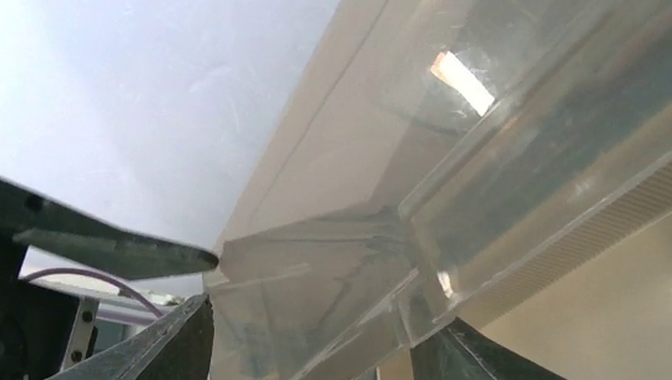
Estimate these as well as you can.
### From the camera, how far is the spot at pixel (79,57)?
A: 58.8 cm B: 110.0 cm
A

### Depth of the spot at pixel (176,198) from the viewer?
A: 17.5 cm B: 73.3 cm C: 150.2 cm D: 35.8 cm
B

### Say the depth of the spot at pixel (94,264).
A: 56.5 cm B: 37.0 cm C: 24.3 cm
C

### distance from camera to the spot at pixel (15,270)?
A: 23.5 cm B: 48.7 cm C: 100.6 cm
A

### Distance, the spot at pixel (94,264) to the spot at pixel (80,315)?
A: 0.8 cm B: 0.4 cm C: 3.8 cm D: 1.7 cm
C

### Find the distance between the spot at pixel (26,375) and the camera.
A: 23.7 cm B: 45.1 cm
A

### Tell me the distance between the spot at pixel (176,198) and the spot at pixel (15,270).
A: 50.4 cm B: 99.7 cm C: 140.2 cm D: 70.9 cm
A

